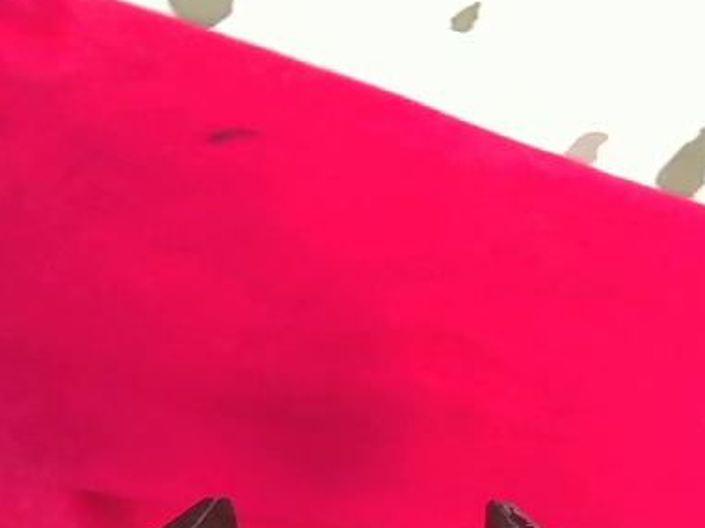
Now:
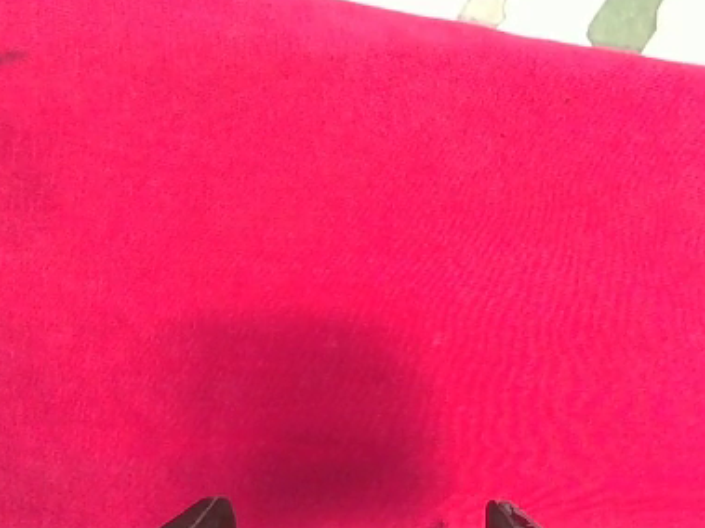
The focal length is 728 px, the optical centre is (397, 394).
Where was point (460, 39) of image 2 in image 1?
[565, 170]
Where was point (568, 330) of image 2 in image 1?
[612, 397]
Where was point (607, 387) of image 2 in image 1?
[636, 448]
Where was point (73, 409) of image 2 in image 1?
[225, 399]
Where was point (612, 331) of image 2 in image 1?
[646, 404]
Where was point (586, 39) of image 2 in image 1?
[654, 183]
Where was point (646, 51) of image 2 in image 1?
[696, 197]
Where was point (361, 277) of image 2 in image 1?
[464, 332]
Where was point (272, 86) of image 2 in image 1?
[425, 182]
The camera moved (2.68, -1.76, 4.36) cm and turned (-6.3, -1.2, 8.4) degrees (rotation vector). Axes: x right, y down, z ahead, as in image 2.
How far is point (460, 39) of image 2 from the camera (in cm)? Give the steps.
Same point in image 1: (565, 170)
Lens distortion: small
Corrected for the turn = (565, 170) rotated by (6.3, 1.2, -8.4) degrees = (546, 53)
Parallax in x = 546 - 460 = 86 px
Pixels from centre = 546 - 397 = 149 px
Depth = (focal length * move right - pixels from centre * move ahead) / parallax = (728 * 2.68 - 149 * 4.36) / 86 = (1951.04 - 649.64) / 86 = 1301.4 / 86 = 15.1 cm
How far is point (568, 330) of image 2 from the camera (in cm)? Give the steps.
Same point in image 1: (612, 397)
Lens distortion: small
Corrected for the turn = (612, 397) rotated by (6.3, 1.2, -8.4) degrees = (623, 284)
Parallax in x = 623 - 568 = 55 px
Pixels from centre = 623 - 397 = 226 px
Depth = (focal length * move right - pixels from centre * move ahead) / parallax = (728 * 2.68 - 226 * 4.36) / 55 = (1951.04 - 985.36) / 55 = 965.68 / 55 = 17.6 cm
